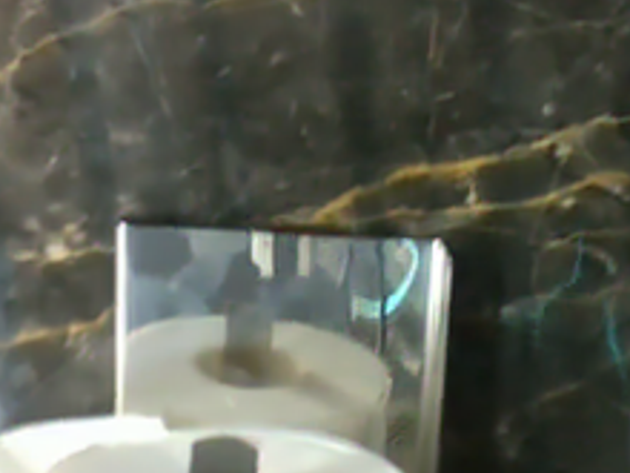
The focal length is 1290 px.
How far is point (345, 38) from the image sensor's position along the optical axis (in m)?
0.37

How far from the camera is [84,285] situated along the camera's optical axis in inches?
15.66

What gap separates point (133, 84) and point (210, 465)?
116mm

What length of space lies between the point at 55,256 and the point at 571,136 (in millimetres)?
159

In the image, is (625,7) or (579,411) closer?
(625,7)

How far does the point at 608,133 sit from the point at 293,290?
4.04 inches

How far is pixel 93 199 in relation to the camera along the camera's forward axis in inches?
15.38

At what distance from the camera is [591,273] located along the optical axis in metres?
0.39

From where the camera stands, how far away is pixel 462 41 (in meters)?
0.37

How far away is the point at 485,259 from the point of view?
38.7cm

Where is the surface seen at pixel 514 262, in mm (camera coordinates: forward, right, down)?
(387, 59, 8)

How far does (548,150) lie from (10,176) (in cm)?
16.1

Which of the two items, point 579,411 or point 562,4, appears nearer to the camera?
point 562,4

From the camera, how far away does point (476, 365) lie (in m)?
0.40

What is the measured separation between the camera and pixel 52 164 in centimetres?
38.8

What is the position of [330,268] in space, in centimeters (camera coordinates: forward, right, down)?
(38.5, 0.5, 0.9)

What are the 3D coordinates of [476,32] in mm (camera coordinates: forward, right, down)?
(370, 46, -58)

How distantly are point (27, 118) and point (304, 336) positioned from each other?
106 mm

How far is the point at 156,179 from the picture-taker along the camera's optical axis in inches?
15.27

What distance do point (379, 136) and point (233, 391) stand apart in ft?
0.30
